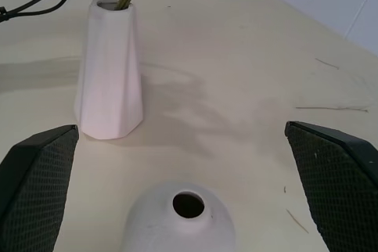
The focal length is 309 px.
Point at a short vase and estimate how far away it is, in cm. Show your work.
Pixel: (178, 239)
Opposite edges: (123, 238), (235, 238)
Apparent size = 235 - 123 = 112 px
True size ≈ 6.5 cm
Distance from the camera = focal length × true size / apparent size = 309 × 6.5 / 112 = 17.9 cm
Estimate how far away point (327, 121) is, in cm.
41.7
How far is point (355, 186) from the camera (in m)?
0.068
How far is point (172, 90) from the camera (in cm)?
42.4
